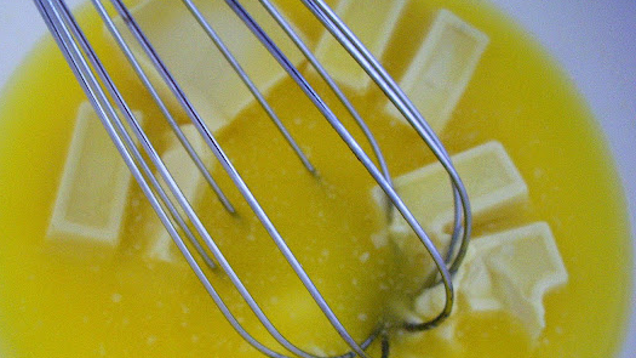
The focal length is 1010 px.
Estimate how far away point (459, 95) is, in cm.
21.2
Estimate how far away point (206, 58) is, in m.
0.209
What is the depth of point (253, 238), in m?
0.203
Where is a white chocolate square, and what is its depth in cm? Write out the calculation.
Location: (505, 276)
Endpoints: (414, 308), (561, 257)
Size in the image = √((561 − 414)² + (308 − 257)²) = 156 px
True size ≈ 3.0 cm
Depth = focal length × true size ÷ size in the image = 1010 × 3.0 ÷ 156 = 19.4 cm
